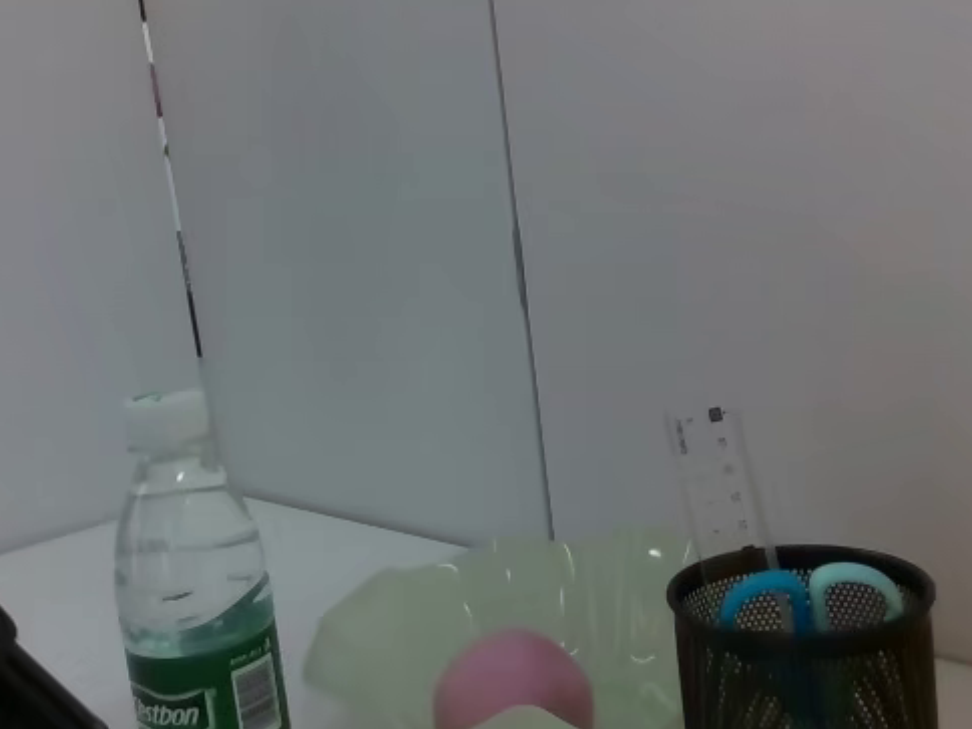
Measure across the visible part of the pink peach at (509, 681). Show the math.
Real span ≈ 6.3 cm
Edges: (437, 684), (587, 678)
Span in the image = √((587 − 437)² + (684 − 678)²) = 150 px
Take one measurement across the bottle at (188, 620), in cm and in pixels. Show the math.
Real span ≈ 5.9 cm
Edges: (122, 630), (275, 607)
Span in the image = √((275 − 122)² + (630 − 607)²) = 155 px
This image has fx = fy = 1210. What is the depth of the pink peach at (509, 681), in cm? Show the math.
Depth = focal length × real span ÷ span in the image = 1210 × 6.3 ÷ 150 = 50.8 cm
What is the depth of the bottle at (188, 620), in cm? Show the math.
Depth = focal length × real span ÷ span in the image = 1210 × 5.9 ÷ 155 = 46.1 cm
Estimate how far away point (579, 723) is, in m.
0.49
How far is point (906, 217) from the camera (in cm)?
53.6
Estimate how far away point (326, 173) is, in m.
0.85
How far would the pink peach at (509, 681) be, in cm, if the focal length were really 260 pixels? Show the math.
Depth = focal length × real span ÷ span in the image = 260 × 6.3 ÷ 150 = 10.9 cm
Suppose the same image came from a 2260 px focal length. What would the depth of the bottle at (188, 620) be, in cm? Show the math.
Depth = focal length × real span ÷ span in the image = 2260 × 5.9 ÷ 155 = 86.0 cm
